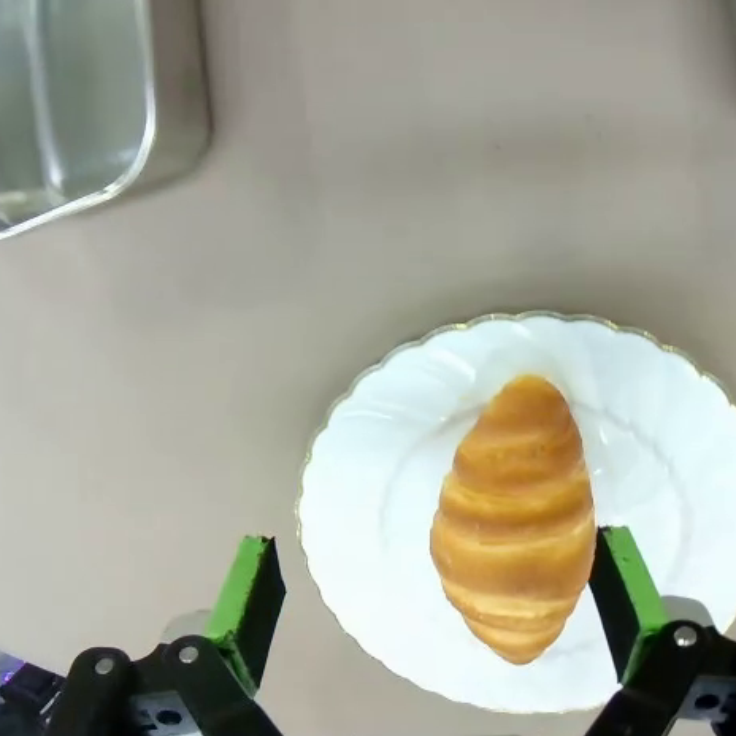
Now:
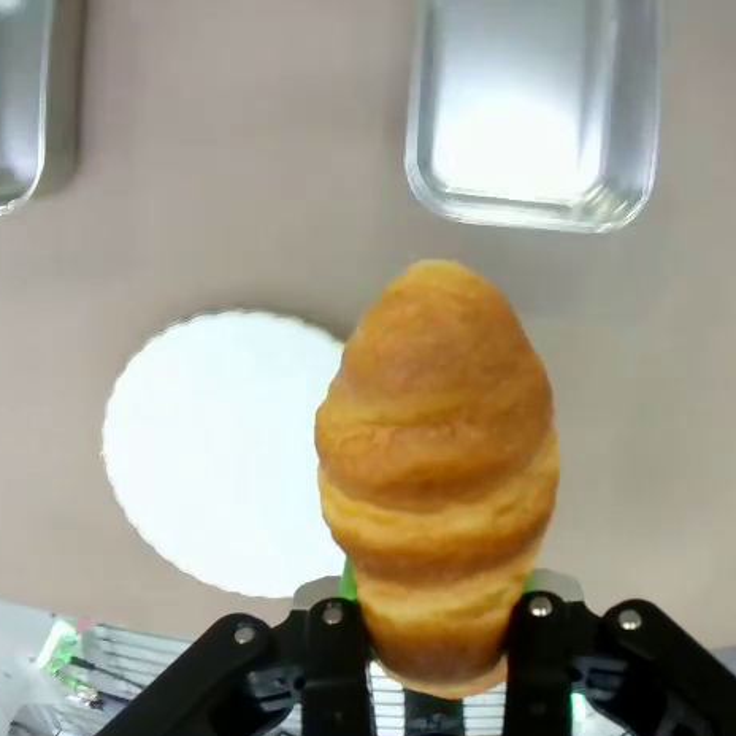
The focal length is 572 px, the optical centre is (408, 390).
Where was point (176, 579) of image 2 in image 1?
[406, 695]
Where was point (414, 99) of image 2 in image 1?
out of view
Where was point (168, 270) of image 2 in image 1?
[379, 264]
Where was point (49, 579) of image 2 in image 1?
hidden
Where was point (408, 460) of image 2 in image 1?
moved
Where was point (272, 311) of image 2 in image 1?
[557, 313]
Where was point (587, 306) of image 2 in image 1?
out of view
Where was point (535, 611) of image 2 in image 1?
on the gripper
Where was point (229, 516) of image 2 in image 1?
hidden
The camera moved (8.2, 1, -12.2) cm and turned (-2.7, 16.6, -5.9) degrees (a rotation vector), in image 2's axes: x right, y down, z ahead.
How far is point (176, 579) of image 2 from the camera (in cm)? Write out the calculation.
Same point in image 1: (406, 695)
Lens distortion: too large to triangulate
Estimated depth ≈ 43.5 cm
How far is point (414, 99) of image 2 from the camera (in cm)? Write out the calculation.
Same point in image 1: out of view, so can't triangulate
Estimated depth ≈ 27.3 cm
